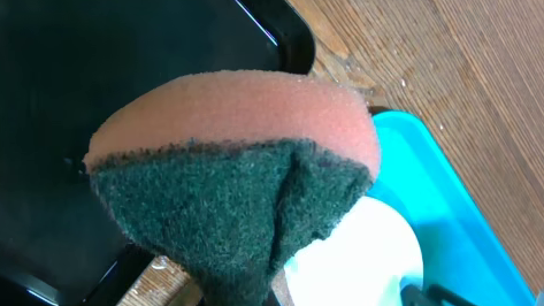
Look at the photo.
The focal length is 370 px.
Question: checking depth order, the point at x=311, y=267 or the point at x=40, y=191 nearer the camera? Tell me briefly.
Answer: The point at x=40, y=191 is nearer the lens.

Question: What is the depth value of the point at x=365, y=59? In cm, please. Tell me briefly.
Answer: 32.1 cm from the camera.

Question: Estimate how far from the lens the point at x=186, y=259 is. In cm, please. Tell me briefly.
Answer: About 6.5 cm from the camera.

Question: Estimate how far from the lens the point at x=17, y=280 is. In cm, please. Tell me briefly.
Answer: I'd estimate 23.7 cm.

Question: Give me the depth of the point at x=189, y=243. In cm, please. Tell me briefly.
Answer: About 6.3 cm from the camera.

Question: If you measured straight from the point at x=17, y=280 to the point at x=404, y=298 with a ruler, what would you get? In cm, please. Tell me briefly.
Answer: About 32.3 cm, straight-line.

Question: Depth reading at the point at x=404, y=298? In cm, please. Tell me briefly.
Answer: Close to 35.3 cm.

